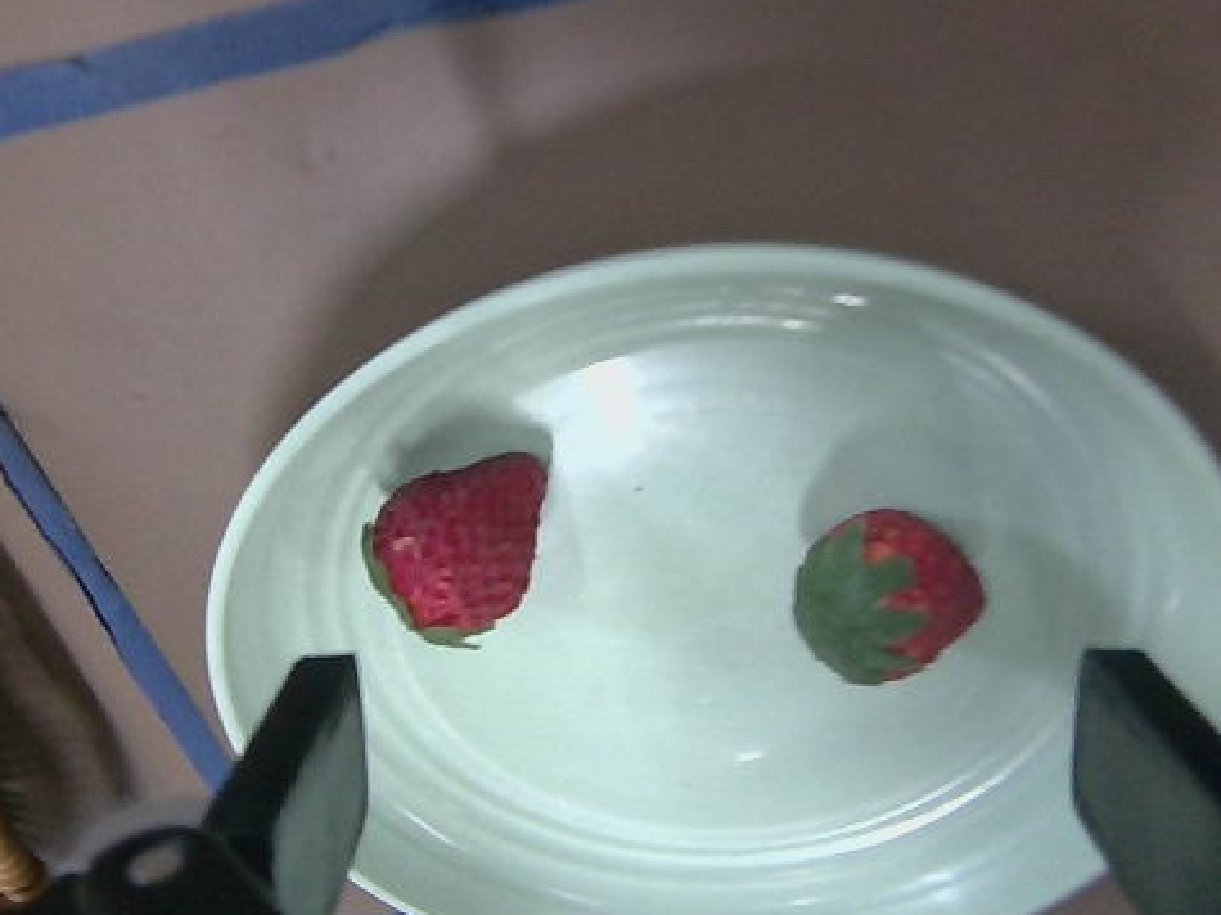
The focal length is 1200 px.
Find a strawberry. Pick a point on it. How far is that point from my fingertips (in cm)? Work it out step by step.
Where the fingertips would meet: at (715, 676), depth ≈ 15.9 cm
Strawberry: at (893, 592), depth ≈ 20.9 cm
Ahead = object depth − fingertip depth = 20.9 − 15.9 = 5.0 cm
Right of the fingertips ≈ 3.4 cm
Down from the fingertips ≈ -0.3 cm
Distance = √(ahead² + right² + down²) = √(5.0² + 3.4² + (-0.3)²) = 6.1 cm
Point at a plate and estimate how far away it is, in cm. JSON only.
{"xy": [636, 787], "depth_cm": 27.5}
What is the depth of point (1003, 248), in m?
0.201
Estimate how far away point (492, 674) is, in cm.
25.6
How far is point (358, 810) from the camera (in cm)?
14.2
